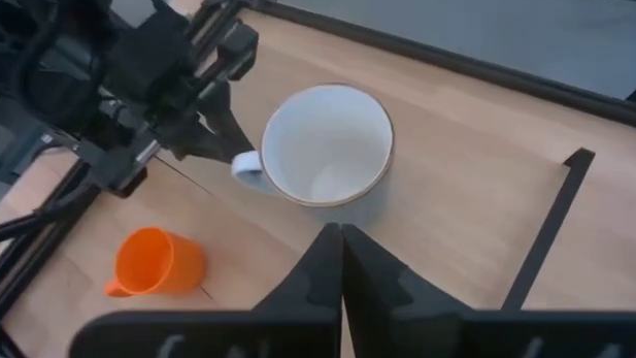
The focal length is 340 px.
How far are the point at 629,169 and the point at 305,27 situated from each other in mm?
535

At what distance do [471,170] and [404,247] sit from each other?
9.6 centimetres

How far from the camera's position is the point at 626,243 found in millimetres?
387

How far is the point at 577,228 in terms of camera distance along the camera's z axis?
40.5 centimetres

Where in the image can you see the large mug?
(328,145)

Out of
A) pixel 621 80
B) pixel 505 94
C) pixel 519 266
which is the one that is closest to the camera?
pixel 519 266

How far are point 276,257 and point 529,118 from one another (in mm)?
407

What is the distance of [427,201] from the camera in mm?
314

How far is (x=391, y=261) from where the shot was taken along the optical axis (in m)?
0.08

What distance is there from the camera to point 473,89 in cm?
50.9

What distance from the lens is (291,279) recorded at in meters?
0.07

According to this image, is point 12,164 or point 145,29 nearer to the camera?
point 145,29

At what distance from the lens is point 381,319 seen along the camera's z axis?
6.2 cm

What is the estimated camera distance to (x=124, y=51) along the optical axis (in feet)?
0.80

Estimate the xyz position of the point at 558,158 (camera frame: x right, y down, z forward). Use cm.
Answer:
(31.5, -2.7, 44.2)

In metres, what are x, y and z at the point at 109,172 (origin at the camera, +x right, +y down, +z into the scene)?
(-0.157, -0.005, 0.249)

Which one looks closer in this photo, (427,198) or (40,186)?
(427,198)

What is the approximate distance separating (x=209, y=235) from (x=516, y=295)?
0.41 meters
